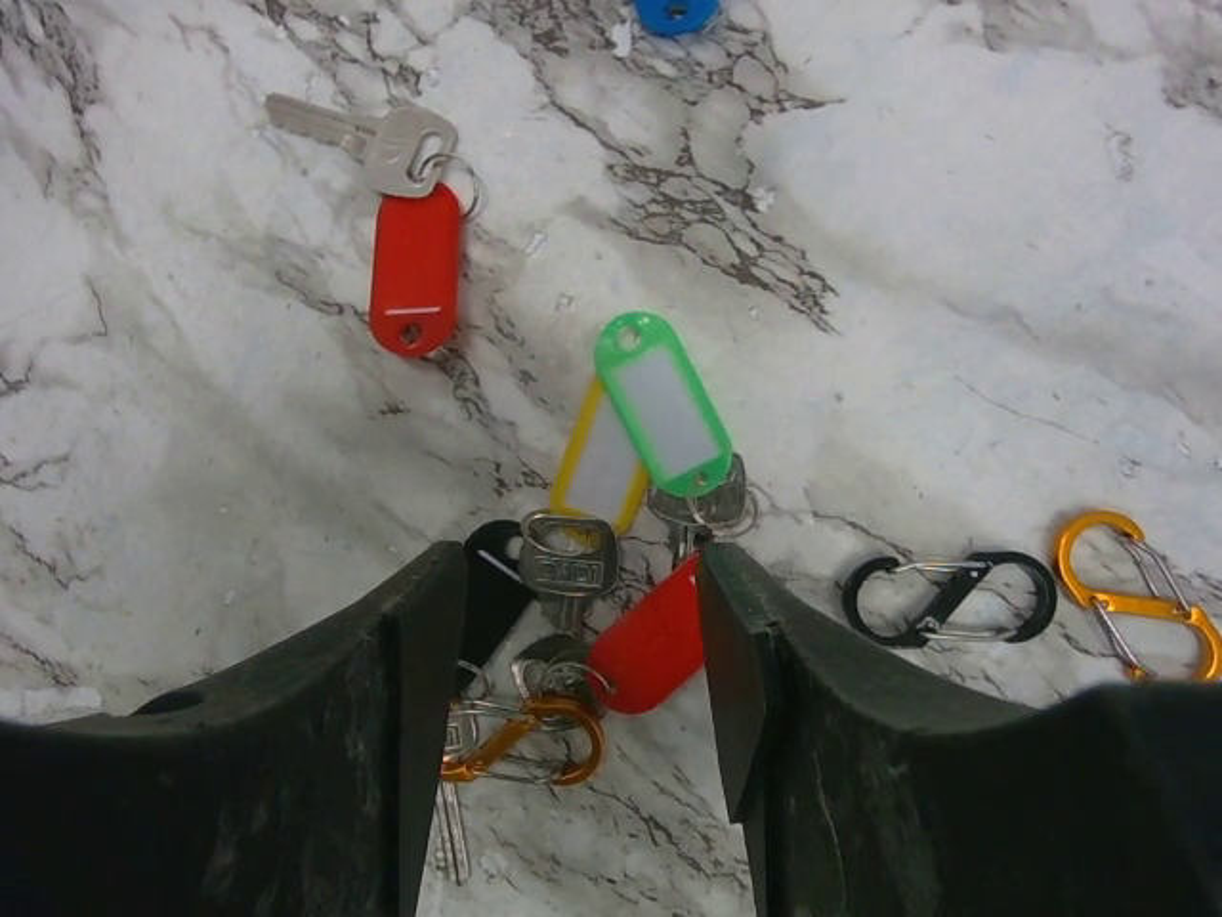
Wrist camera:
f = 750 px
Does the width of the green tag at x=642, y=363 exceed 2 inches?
No.
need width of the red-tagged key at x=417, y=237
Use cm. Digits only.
2.2
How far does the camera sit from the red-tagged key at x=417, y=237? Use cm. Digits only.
19.0
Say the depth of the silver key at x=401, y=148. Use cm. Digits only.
19.4
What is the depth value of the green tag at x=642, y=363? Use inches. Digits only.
7.3
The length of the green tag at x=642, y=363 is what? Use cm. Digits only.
4.9
